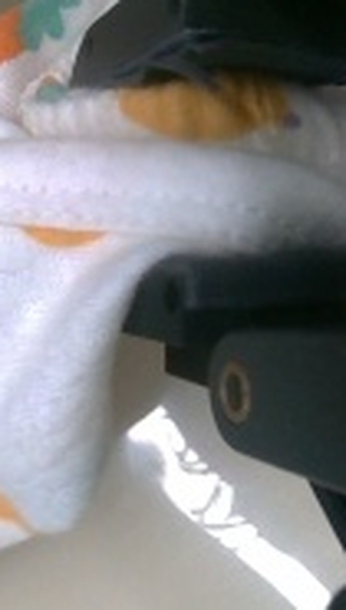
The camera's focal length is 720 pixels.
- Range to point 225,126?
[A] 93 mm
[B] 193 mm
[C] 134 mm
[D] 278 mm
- [A] 93 mm
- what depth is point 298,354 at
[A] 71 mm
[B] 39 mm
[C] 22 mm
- [A] 71 mm
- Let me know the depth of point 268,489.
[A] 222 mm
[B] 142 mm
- [B] 142 mm
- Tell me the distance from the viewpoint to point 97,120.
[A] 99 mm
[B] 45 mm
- [A] 99 mm
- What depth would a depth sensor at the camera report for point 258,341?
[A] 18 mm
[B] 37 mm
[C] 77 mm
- [C] 77 mm
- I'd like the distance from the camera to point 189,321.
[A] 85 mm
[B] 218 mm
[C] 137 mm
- [A] 85 mm
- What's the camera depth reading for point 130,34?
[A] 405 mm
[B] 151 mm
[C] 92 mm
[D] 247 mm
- [C] 92 mm
